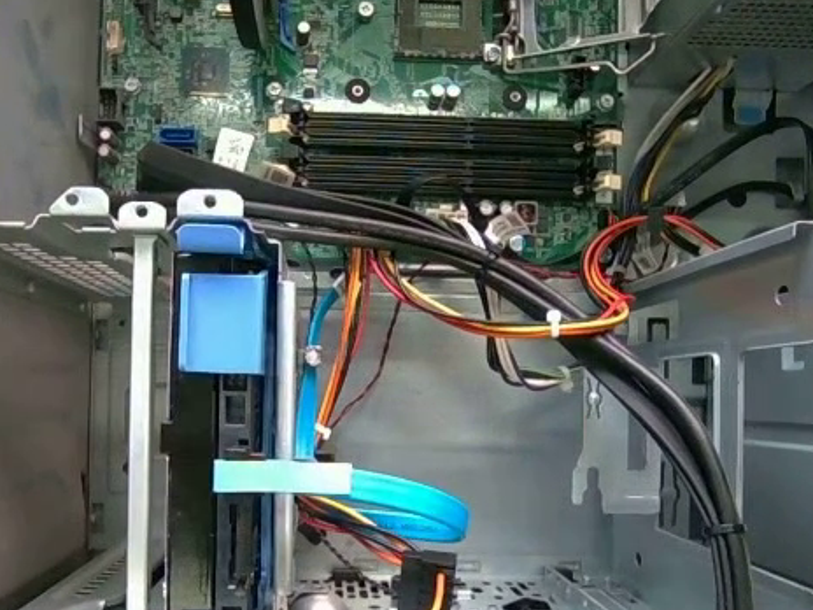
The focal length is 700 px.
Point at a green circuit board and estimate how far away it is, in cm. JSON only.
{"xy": [358, 41], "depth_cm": 32.5}
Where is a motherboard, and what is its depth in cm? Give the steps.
Position in the image: (351, 78)
Edge pixels: (100, 114), (619, 114)
Apparent size = 619 − 100 = 519 px
Actual size ≈ 24.3 cm
Distance = focal length × actual size / apparent size = 700 × 24.3 / 519 = 32.8 cm
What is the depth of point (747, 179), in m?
0.341
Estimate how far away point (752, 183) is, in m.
0.337
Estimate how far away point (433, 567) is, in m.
0.195
